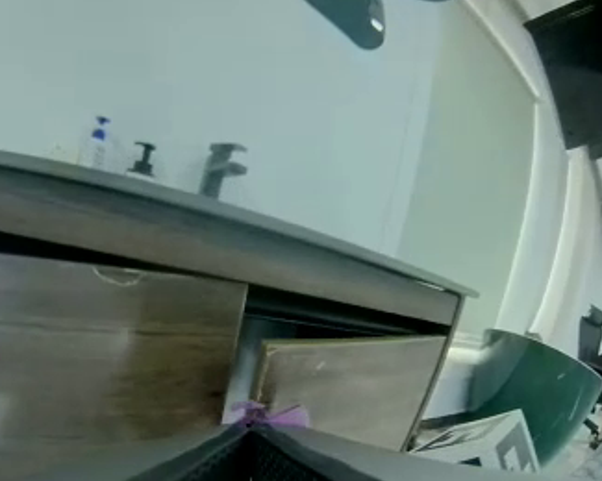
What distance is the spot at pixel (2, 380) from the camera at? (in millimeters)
Roughly 151 mm
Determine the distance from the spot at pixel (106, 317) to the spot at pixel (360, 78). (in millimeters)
Roughly 994 mm
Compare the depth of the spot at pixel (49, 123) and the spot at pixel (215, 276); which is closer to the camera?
The spot at pixel (215, 276)
